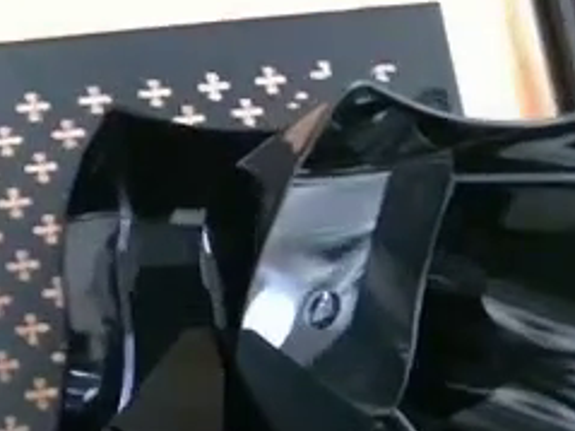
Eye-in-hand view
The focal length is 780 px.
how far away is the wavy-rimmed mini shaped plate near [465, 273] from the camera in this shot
5.5 inches.
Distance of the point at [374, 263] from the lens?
5.1 inches.
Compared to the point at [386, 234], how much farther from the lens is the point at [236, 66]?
3.6 inches.
